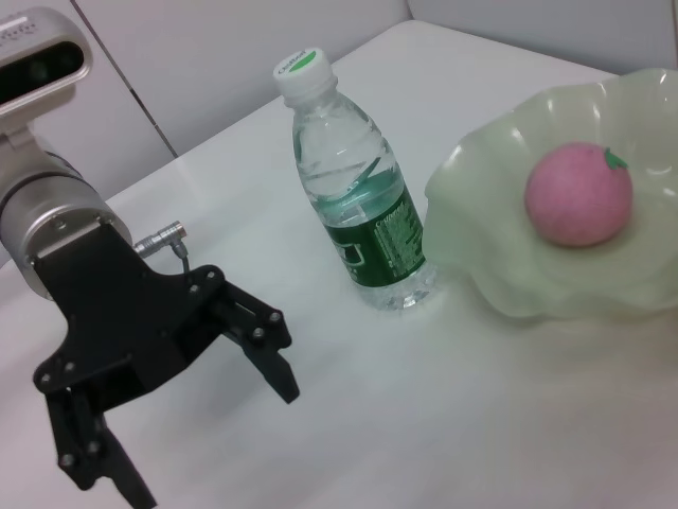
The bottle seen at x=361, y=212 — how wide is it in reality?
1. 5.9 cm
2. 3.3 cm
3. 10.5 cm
1
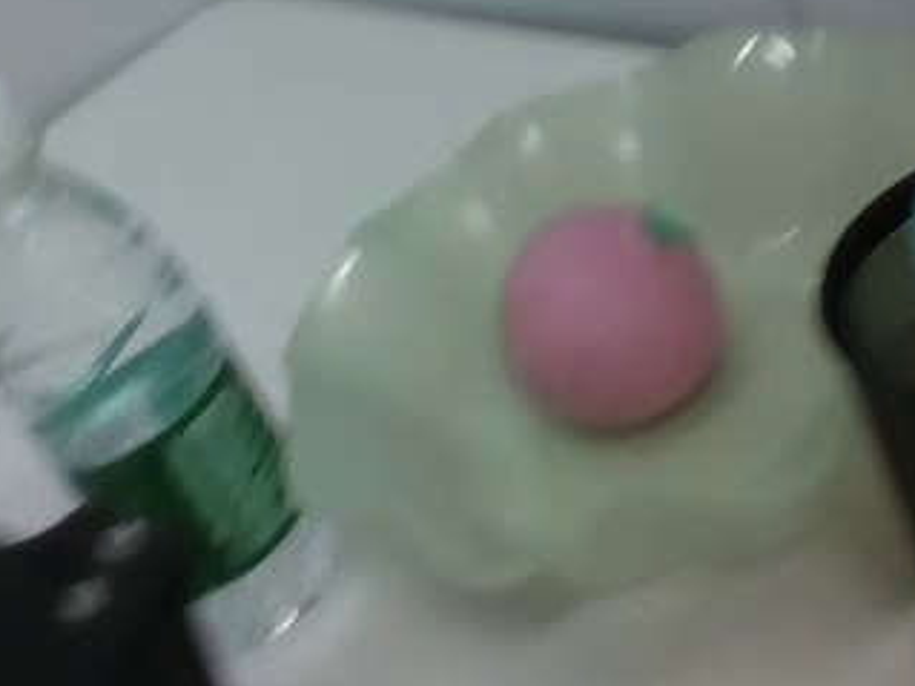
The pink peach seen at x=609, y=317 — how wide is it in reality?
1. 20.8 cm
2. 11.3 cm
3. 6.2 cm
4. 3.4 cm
3
